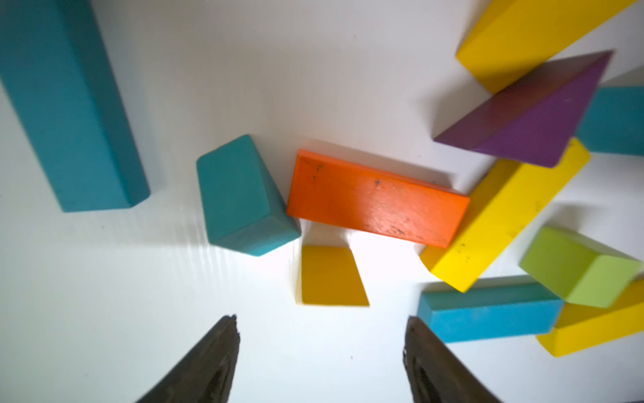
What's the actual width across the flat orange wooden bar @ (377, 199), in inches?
~1.1 inches.
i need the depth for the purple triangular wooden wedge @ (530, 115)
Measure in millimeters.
~86 millimeters.
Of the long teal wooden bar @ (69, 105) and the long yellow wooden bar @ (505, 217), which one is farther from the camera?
The long yellow wooden bar.
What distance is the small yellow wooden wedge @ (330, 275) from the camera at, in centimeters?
~10.9 centimeters.
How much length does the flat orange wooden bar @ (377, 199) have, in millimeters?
~87 millimeters.
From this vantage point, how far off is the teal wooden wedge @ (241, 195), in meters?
~0.096 meters.
